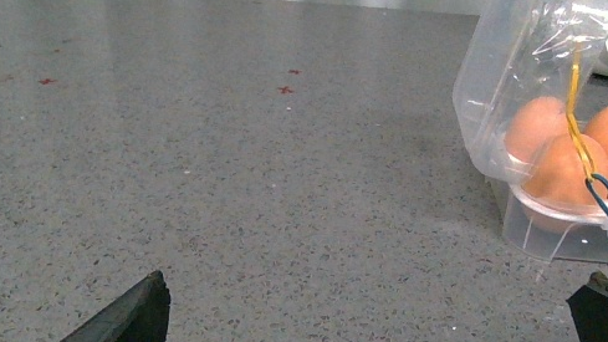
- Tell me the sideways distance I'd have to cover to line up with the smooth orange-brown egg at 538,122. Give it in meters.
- Approximately 0.089m to the right.
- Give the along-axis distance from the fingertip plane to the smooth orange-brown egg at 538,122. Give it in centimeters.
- The smooth orange-brown egg at 538,122 is 13.3cm ahead.
